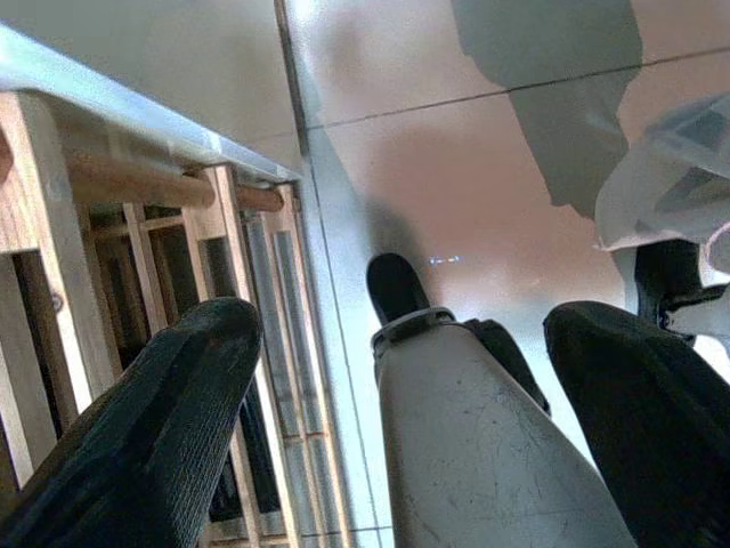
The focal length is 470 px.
Judging by eye, pixel (301, 146) is 62 cm from the camera.
From the lens, pixel (611, 467) is about 8 cm away.
Between pixel (378, 53) and pixel (613, 419), the nearer to the camera turns out to be pixel (613, 419).
Pixel (378, 53) and pixel (613, 419) sit about 60 cm from each other.
The distance of pixel (611, 467) from pixel (301, 146) is about 59 cm.
Of pixel (226, 331) and pixel (519, 476), nearest the camera position is pixel (226, 331).
The camera depth at pixel (489, 506) is 11 cm.
The distance from pixel (489, 506) to pixel (226, 331) is 8 cm.
